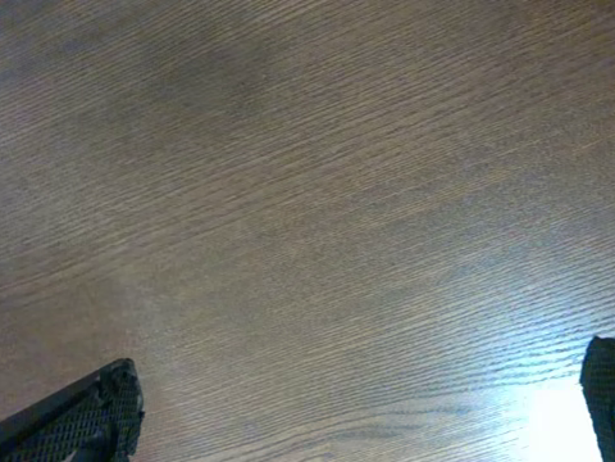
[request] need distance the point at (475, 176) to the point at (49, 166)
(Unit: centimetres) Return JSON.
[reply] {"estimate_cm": 27.8}
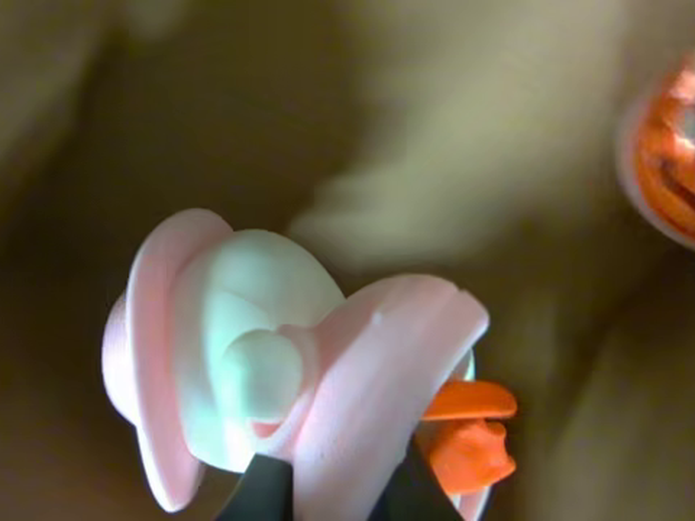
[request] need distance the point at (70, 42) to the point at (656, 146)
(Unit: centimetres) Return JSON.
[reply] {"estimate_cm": 16.3}
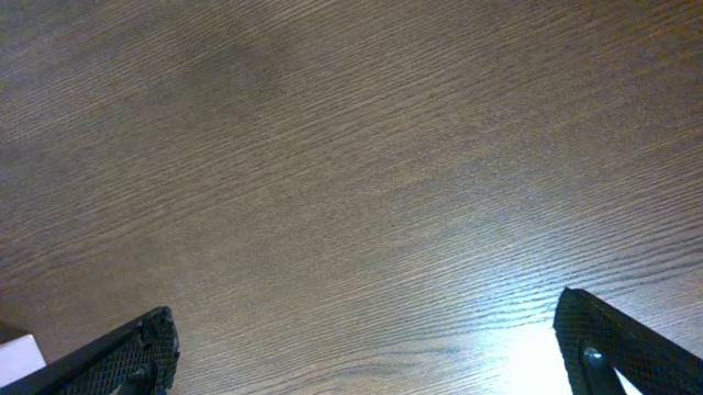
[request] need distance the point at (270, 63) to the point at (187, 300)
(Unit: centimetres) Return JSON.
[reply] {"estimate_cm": 19.4}
